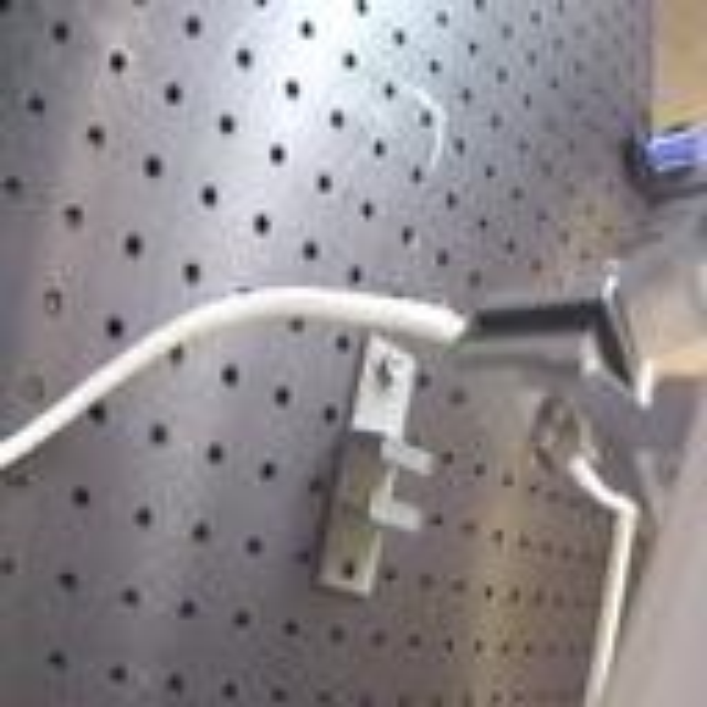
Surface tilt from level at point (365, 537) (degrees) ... 1
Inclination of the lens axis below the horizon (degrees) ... 56
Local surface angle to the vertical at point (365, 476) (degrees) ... 68
